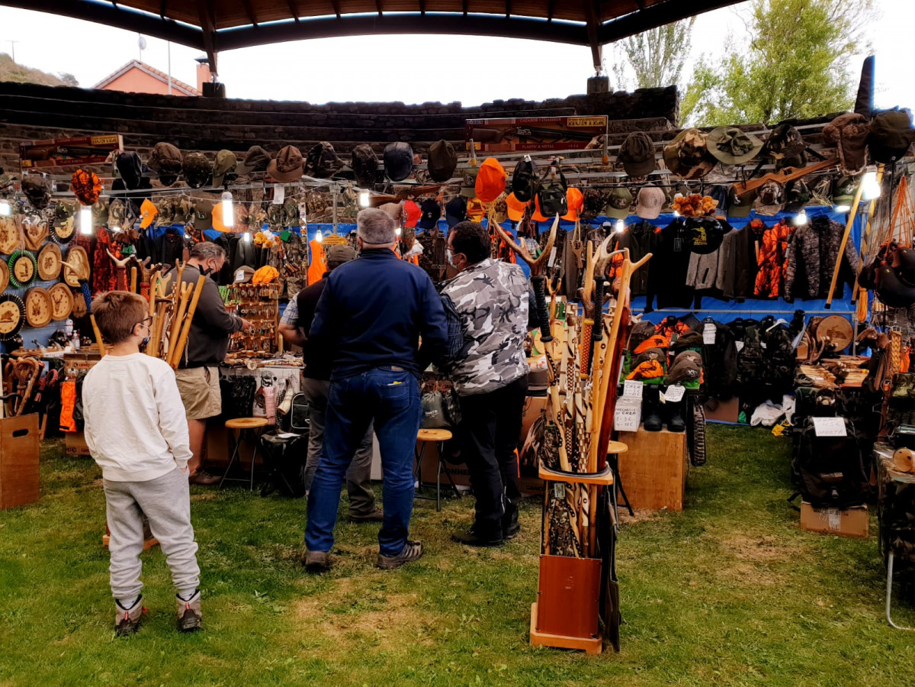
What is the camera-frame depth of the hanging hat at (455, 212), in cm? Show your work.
Edge pixels: (455, 196), (454, 226)
Physical size across the view ≈ 30.5 cm
Size in the image = √((455 − 454)² + (226 − 196)²) = 30 px
Focal length ≈ 690 px
Distance from the camera = focal length × physical size ÷ size in the image = 690 × 30.5 ÷ 30 = 701.5 cm
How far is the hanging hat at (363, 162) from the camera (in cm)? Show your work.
Edge pixels: (365, 143), (365, 187)
Physical size across the view ≈ 37.9 cm
Size in the image = 187 − 143 = 44 px
Distance from the camera = focal length × physical size ÷ size in the image = 690 × 37.9 ÷ 44 = 594.3 cm
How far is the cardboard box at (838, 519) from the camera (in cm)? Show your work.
Edge pixels: (800, 517), (868, 521)
Physical size across the view ≈ 39.1 cm
Size in the image = √((868 − 800)² + (521 − 517)²) = 68 px
Distance from the camera = focal length × physical size ÷ size in the image = 690 × 39.1 ÷ 68 = 396.8 cm
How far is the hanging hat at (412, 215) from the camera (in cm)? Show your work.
Edge pixels: (411, 199), (412, 228)
Physical size across the view ≈ 27.8 cm
Size in the image = √((412 − 411)² + (228 − 199)²) = 29 px
Distance from the camera = focal length × physical size ÷ size in the image = 690 × 27.8 ÷ 29 = 661.4 cm
